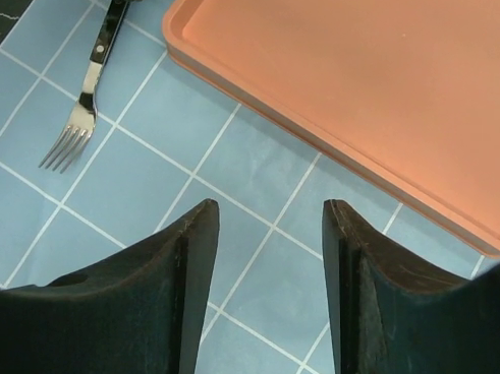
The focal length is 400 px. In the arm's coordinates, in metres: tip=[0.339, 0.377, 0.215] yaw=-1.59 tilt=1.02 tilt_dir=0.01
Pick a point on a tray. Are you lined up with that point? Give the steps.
Tray: at (419, 45)
Spot straight below the gripper: (286, 213)
Offset right in the image ≈ 0.115 m
Offset up in the image ≈ 0.142 m
Image right, in the arm's axes = (cos(yaw), sin(yaw)) = (cos(-1.59), sin(-1.59)) = (-0.019, -1.000)
Image up, in the arm's axes = (-sin(yaw), cos(yaw)) = (1.000, -0.019)
Move = offset right × image right + offset up × image up = 0.115 × (-0.019, -1.000) + 0.142 × (1.000, -0.019) = (0.140, -0.118) m
Target = tip + move = (0.339, 0.377) + (0.140, -0.118) = (0.479, 0.259) m
Distance to move = √(0.140² + (-0.118)²) = 0.183 m
Lined up (within 0.02 m)? 0.183 ≥ 0.02, so no
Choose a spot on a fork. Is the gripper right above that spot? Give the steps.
Fork: at (70, 144)
Spot straight below the gripper: (286, 213)
Offset right in the image ≈ -0.186 m
Offset up in the image ≈ 0.059 m
Image right, in the arm's axes = (cos(yaw), sin(yaw)) = (cos(-1.59), sin(-1.59)) = (-0.019, -1.000)
Image up, in the arm's axes = (-sin(yaw), cos(yaw)) = (1.000, -0.019)
Move = offset right × image right + offset up × image up = -0.186 × (-0.019, -1.000) + 0.059 × (1.000, -0.019) = (0.063, 0.185) m
Target = tip + move = (0.339, 0.377) + (0.063, 0.185) = (0.402, 0.562) m
Distance to move = √(0.063² + 0.185²) = 0.195 m
Lined up (within 0.02 m)? 0.195 ≥ 0.02, so no
